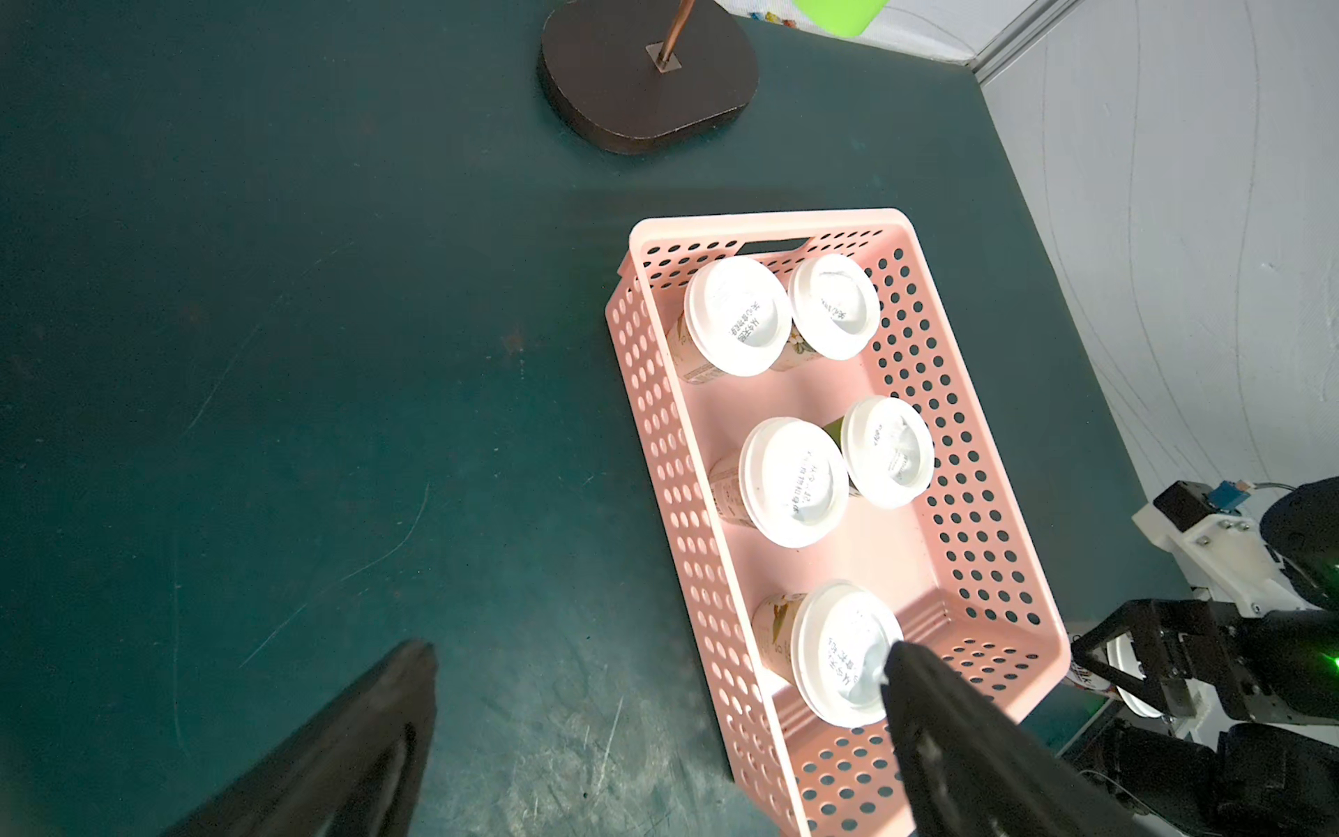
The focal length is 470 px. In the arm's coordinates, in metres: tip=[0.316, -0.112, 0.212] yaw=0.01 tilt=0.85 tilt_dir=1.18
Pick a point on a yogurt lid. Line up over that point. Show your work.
Yogurt lid: at (834, 300)
Going straight down, the gripper lands at: (520, 598)
Gap right in the image: about 0.186 m
Gap up in the image: about 0.182 m
Image right, in the arm's axes = (cos(yaw), sin(yaw)) = (cos(0.01), sin(0.01)) = (1.000, 0.010)
Image up, in the arm's axes = (-sin(yaw), cos(yaw)) = (-0.010, 1.000)
Move = gap right * image right + gap up * image up = 0.186 * (1.000, 0.010) + 0.182 * (-0.010, 1.000) = (0.184, 0.184) m
Target = tip + move = (0.316, -0.112) + (0.184, 0.184) = (0.500, 0.072) m
Length of the move = sqrt(0.184^2 + 0.184^2) = 0.260 m
Lined up to begin with (within 0.02 m)? 0.260 >= 0.02, so no
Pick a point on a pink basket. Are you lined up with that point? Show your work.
Pink basket: at (946, 559)
Going straight down, the gripper lands at: (520, 598)
Gap right in the image: about 0.341 m
Gap up in the image: about 0.020 m
Image right, in the arm's axes = (cos(yaw), sin(yaw)) = (cos(0.01), sin(0.01)) = (1.000, 0.010)
Image up, in the arm's axes = (-sin(yaw), cos(yaw)) = (-0.010, 1.000)
Move = gap right * image right + gap up * image up = 0.341 * (1.000, 0.010) + 0.020 * (-0.010, 1.000) = (0.341, 0.023) m
Target = tip + move = (0.316, -0.112) + (0.341, 0.023) = (0.657, -0.089) m
Length of the move = sqrt(0.341^2 + 0.023^2) = 0.342 m
Lined up (within 0.02 m)? 0.342 >= 0.02, so no
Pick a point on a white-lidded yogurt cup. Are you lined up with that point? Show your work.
White-lidded yogurt cup: at (778, 483)
Going straight down, the gripper lands at: (520, 598)
Gap right in the image: about 0.132 m
Gap up in the image: about 0.061 m
Image right, in the arm's axes = (cos(yaw), sin(yaw)) = (cos(0.01), sin(0.01)) = (1.000, 0.010)
Image up, in the arm's axes = (-sin(yaw), cos(yaw)) = (-0.010, 1.000)
Move = gap right * image right + gap up * image up = 0.132 * (1.000, 0.010) + 0.061 * (-0.010, 1.000) = (0.131, 0.062) m
Target = tip + move = (0.316, -0.112) + (0.131, 0.062) = (0.447, -0.050) m
Length of the move = sqrt(0.131^2 + 0.062^2) = 0.145 m
Lined up (within 0.02 m)? 0.145 >= 0.02, so no
